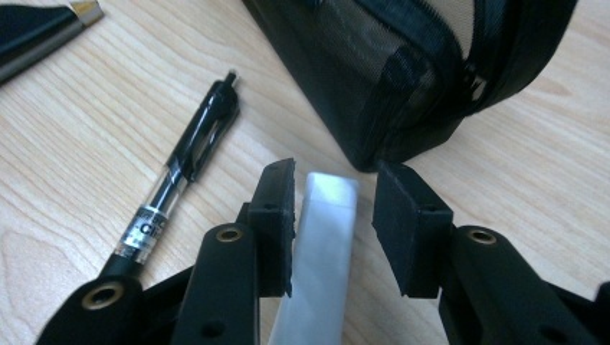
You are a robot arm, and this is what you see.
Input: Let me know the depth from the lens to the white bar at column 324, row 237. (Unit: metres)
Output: 0.093 metres
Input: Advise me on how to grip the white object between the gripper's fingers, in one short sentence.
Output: Close the fingers gently and evenly on its two long sides.
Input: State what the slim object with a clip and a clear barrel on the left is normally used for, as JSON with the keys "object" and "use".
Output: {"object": "pen", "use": "writing"}
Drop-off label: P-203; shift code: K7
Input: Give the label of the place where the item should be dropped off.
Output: P-203
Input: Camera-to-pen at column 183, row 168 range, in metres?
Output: 0.127 metres
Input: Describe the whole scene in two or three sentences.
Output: A black two-fingered gripper reaches over a light wood-grain surface, with a smooth white bar-shaped object between its fingers. A black and clear pen lies to the left, and a dark zippered pouch with mesh sides sits at the top. Part of another dark object with a metallic-looking edge shows in the upper left corner.
